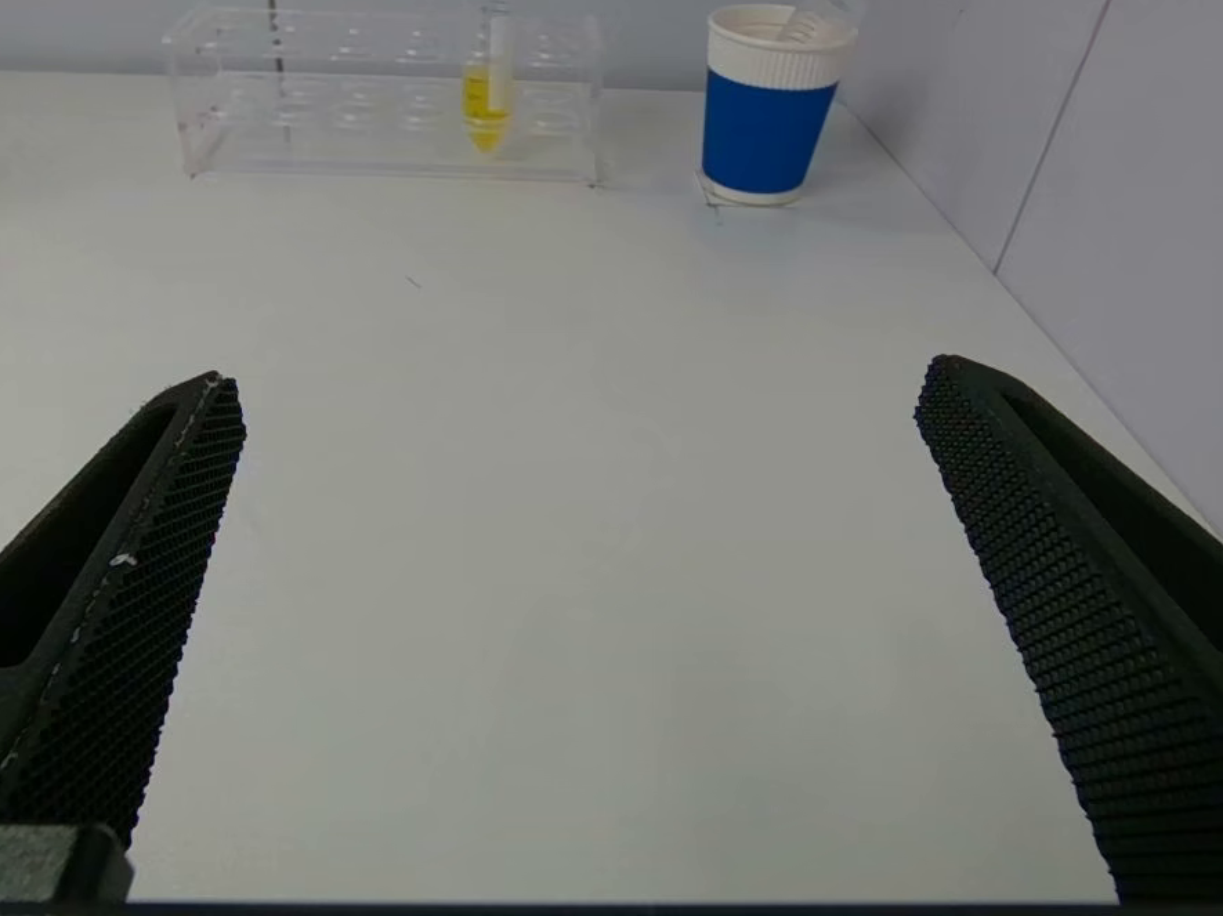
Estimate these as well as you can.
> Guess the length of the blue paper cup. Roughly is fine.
4 in
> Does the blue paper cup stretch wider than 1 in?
yes
